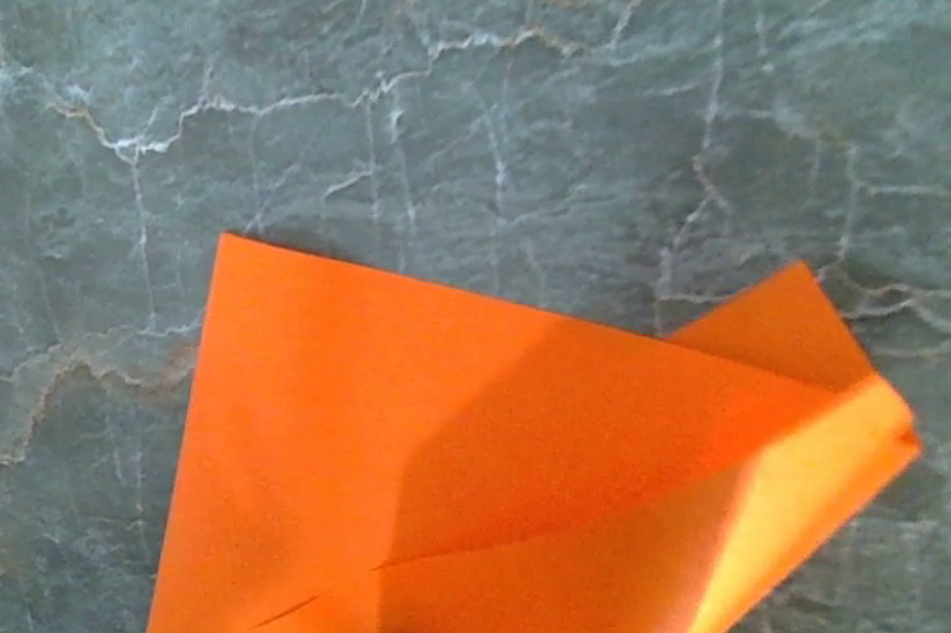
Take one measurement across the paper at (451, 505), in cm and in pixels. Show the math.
Real size ≈ 8.0 cm
Edge pixels: (174, 491), (838, 526)
Size in pixels = √((838 - 174)² + (526 - 491)²) = 665 px
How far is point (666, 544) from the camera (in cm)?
7.3
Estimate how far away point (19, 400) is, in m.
0.115
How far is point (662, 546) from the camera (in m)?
0.073
